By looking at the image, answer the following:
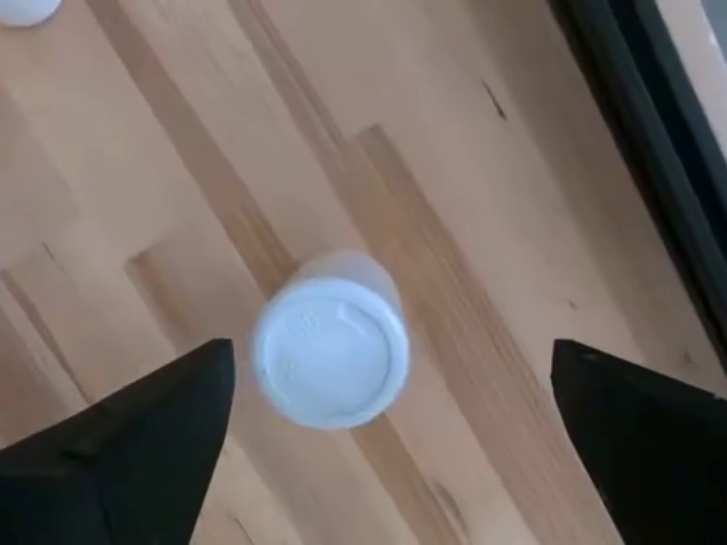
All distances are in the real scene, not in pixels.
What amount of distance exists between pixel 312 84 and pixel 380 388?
11.2 centimetres

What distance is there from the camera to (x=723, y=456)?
6.4cm

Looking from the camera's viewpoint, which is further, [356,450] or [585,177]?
[356,450]

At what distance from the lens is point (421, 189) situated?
0.18 meters

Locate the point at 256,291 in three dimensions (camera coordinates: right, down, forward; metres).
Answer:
(-0.041, 0.007, 0.189)

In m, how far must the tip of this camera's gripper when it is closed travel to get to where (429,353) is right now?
0.09

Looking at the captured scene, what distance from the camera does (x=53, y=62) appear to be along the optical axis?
175mm

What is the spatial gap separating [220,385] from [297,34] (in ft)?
0.43

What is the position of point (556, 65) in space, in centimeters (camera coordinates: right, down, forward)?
(6.7, -7.2, 17.0)

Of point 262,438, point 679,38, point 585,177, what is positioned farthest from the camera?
point 262,438

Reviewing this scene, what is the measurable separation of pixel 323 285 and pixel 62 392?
151 millimetres

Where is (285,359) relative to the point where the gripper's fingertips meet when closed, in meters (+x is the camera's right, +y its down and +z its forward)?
(-0.027, 0.002, 0.009)

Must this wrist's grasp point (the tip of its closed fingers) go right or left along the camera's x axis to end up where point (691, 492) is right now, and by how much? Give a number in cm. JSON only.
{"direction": "right", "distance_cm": 3.8}

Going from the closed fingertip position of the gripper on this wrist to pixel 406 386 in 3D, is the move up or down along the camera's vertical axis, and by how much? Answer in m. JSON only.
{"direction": "down", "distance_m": 0.027}

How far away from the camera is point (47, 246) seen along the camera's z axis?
187mm

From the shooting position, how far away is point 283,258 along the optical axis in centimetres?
18.6

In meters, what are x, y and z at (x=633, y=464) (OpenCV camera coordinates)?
(0.044, 0.031, 0.081)

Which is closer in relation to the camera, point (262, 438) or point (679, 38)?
point (679, 38)

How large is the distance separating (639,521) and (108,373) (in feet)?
0.62

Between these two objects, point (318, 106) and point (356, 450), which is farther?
point (356, 450)

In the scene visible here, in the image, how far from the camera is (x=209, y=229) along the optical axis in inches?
7.28

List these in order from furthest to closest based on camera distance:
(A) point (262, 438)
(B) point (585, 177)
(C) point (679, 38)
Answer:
(A) point (262, 438)
(B) point (585, 177)
(C) point (679, 38)

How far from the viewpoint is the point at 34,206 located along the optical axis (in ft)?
0.61

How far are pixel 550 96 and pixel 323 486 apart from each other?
17.6cm

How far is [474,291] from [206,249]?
104mm

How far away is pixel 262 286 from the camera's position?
0.619 ft

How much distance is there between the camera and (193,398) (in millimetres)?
83
